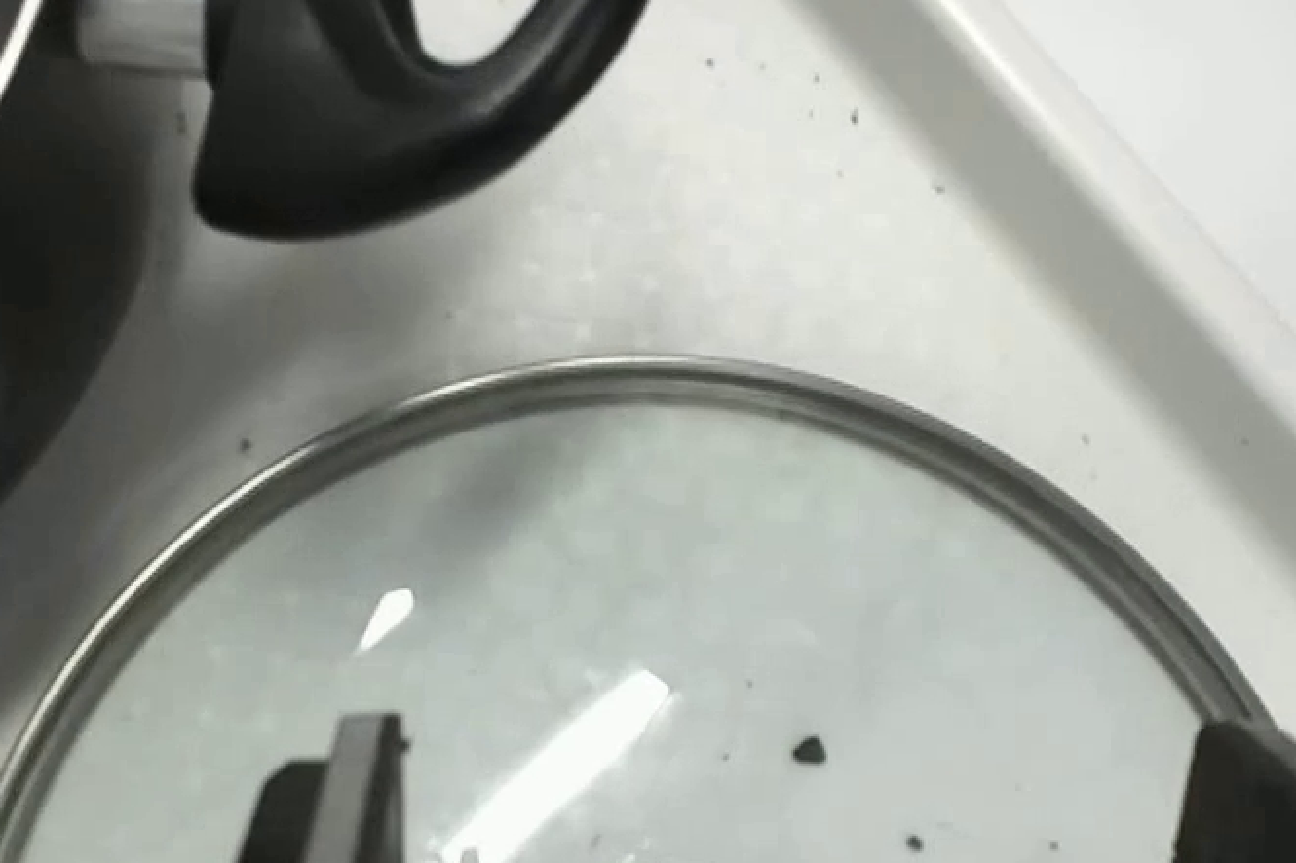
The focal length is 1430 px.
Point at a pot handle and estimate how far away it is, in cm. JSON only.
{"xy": [355, 129], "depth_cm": 17.3}
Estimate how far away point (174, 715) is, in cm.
27.3
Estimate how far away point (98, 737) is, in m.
0.272
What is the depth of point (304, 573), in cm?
27.8
